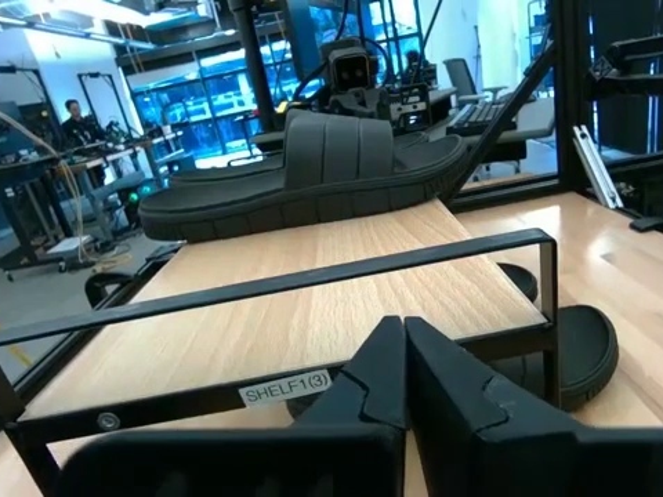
measured depth of point (94, 249) (m)	4.27
farther from lens, point (57, 232) or point (49, 298)	point (57, 232)
measured depth of point (521, 144) (m)	0.98
distance from camera to point (54, 211) (m)	4.33
distance from camera to point (640, 370) (m)	0.32
point (334, 95) distance from point (640, 370) (m)	0.44
depth at point (334, 95) (m)	0.56
